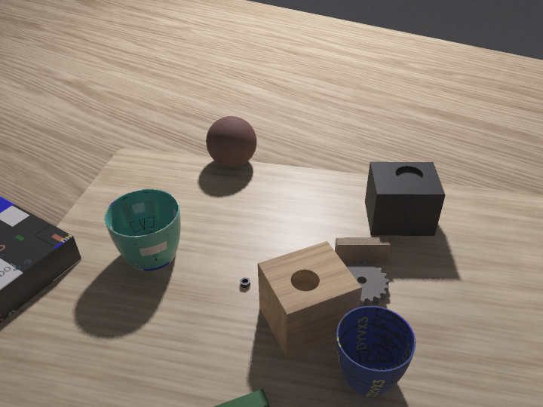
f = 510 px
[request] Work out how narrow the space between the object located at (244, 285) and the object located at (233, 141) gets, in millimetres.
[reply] 182
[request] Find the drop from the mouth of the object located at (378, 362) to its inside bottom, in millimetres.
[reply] 48
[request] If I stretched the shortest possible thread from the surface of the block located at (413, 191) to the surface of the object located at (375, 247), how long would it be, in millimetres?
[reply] 29
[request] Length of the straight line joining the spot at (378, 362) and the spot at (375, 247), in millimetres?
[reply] 128
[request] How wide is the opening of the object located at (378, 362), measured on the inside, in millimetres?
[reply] 60
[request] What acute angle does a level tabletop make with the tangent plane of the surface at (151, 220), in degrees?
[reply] 76
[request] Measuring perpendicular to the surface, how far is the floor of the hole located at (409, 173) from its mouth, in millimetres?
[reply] 6
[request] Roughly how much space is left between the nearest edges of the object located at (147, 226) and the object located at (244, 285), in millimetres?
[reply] 78
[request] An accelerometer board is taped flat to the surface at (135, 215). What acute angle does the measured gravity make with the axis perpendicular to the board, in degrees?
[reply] 80
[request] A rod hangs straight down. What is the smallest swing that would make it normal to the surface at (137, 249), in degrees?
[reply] 84
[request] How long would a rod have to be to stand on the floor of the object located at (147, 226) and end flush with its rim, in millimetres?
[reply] 53
